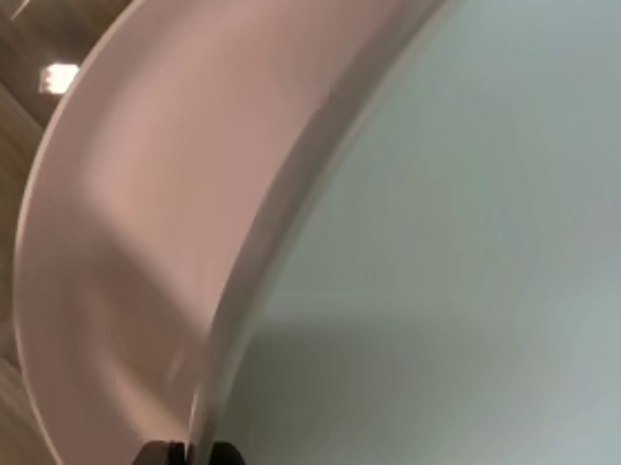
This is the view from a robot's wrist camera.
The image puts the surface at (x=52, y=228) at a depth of 6.8 inches.
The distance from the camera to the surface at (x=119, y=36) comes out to 6.5 inches.
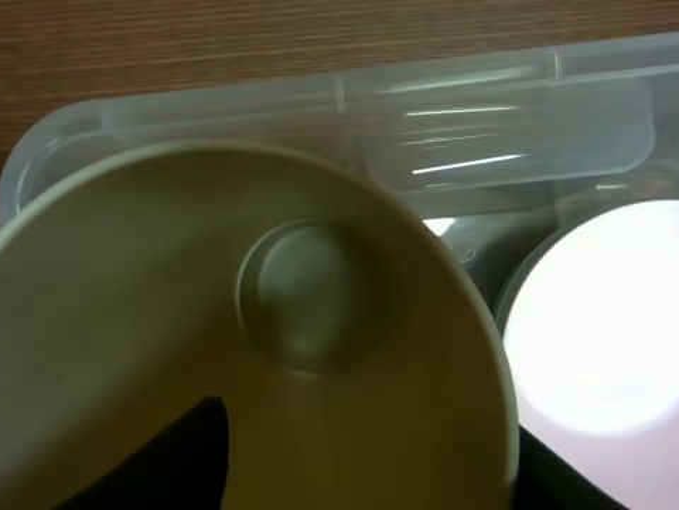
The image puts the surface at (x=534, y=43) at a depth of 9.4 inches.
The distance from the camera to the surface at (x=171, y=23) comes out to 9.9 inches.
